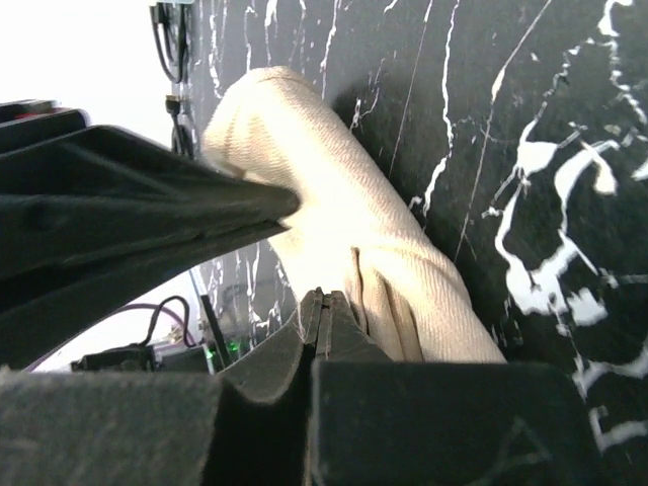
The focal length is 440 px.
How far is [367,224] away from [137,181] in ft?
0.259

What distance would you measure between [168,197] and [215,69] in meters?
0.233

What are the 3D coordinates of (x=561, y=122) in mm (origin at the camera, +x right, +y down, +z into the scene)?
(48, -25, 87)

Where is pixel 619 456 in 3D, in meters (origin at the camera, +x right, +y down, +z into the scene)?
(0.060, 0.043, 0.084)

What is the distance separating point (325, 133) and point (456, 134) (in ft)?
0.142

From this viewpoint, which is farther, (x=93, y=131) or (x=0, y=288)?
(x=93, y=131)

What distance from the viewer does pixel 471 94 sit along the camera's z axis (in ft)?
0.353

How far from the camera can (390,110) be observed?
140 mm

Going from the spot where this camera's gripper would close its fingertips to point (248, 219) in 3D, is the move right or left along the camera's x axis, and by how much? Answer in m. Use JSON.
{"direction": "left", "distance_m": 0.025}

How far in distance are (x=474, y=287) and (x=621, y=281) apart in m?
0.040

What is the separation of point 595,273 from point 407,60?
0.265 ft

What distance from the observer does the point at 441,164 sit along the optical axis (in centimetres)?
12.2

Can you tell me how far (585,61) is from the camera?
0.263 feet

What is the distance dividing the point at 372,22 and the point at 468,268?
86mm

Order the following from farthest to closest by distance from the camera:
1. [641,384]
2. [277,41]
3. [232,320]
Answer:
[232,320]
[277,41]
[641,384]

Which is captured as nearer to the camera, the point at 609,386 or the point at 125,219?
the point at 609,386

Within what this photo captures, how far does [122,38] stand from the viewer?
0.539 m

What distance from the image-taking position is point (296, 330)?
0.103m

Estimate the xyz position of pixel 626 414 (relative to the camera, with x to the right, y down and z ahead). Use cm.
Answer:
(5.9, 3.4, 8.2)

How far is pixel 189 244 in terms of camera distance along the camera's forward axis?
145 millimetres

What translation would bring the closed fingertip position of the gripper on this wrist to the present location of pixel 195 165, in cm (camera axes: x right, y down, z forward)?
(-4.7, -4.8, 1.6)

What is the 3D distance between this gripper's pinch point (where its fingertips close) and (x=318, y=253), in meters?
0.016

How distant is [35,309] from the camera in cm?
12.0

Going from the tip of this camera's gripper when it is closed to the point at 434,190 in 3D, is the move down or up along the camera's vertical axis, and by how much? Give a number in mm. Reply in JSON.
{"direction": "up", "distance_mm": 34}

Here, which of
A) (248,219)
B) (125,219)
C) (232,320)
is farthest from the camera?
(232,320)

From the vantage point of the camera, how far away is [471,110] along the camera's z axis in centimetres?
10.8

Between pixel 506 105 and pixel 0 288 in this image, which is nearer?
pixel 506 105
